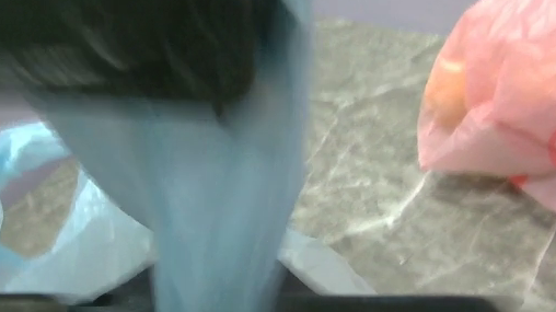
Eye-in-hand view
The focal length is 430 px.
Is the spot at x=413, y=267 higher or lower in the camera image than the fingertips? lower
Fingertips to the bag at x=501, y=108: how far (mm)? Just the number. 240
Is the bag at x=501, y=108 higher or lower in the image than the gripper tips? higher
